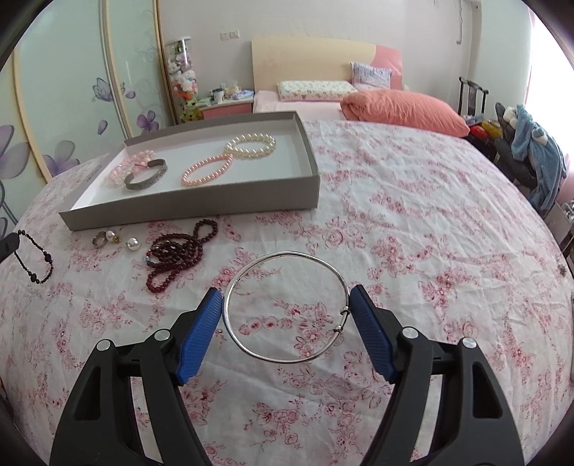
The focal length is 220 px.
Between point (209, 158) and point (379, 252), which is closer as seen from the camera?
point (379, 252)

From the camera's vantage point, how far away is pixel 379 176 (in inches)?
9.36

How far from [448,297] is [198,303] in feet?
0.600

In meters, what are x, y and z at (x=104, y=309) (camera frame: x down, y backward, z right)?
(0.063, -0.128, -0.150)

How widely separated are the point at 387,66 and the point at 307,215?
7.734ft

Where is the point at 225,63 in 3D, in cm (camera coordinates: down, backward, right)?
(-161.4, -158.8, -58.5)

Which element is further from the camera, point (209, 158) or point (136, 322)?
point (209, 158)

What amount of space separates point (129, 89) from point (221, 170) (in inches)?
66.48

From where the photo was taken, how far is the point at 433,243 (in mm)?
166

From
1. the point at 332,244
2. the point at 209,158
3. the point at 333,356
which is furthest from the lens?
the point at 209,158

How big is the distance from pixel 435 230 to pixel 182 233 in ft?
0.762

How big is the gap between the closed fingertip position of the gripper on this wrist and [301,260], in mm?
37

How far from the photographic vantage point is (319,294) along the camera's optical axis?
0.142 metres

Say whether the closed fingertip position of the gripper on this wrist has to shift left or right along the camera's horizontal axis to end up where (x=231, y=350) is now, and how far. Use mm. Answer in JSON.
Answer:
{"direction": "left", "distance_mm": 34}

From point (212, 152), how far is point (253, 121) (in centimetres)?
8.9

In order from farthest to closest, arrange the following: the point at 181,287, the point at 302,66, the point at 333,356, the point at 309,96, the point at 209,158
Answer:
the point at 302,66 > the point at 309,96 > the point at 209,158 > the point at 181,287 > the point at 333,356

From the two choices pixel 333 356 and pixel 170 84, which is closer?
pixel 333 356

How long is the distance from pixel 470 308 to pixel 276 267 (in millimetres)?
158

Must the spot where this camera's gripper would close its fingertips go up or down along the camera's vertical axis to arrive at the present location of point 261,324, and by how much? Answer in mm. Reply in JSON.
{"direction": "down", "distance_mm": 20}

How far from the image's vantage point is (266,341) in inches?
4.75

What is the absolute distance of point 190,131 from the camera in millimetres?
321

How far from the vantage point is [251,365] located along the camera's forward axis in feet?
0.361

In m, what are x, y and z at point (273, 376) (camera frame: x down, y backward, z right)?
(0.081, -0.106, -0.007)

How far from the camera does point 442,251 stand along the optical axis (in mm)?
159

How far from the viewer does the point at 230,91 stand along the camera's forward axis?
168.4cm

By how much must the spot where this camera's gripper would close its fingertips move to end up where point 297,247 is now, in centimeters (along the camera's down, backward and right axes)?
(-2.5, -4.1, 0.7)

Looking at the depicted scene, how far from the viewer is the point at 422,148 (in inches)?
11.94
